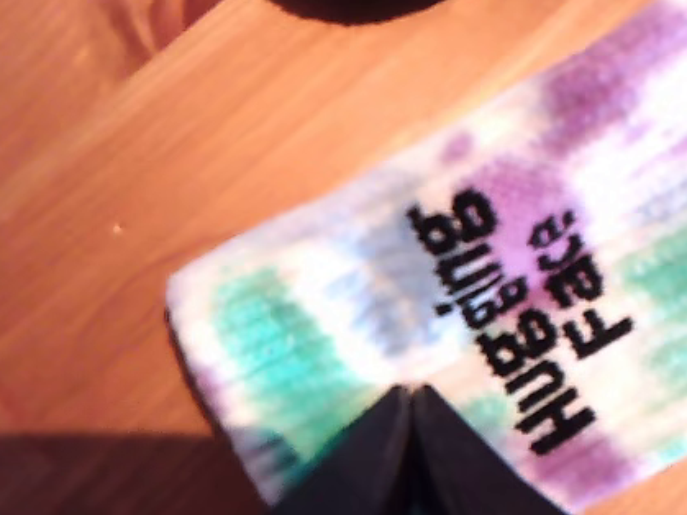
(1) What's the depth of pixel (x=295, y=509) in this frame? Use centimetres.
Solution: 9.0 cm
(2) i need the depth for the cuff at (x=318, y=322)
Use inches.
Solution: 4.8 in
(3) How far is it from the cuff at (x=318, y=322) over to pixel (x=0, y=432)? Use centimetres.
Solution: 5.4 cm
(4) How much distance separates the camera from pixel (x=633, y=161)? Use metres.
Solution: 0.122 m
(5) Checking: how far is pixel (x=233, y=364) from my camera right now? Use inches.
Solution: 4.7 in
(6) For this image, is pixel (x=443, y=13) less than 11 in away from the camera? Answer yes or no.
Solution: yes
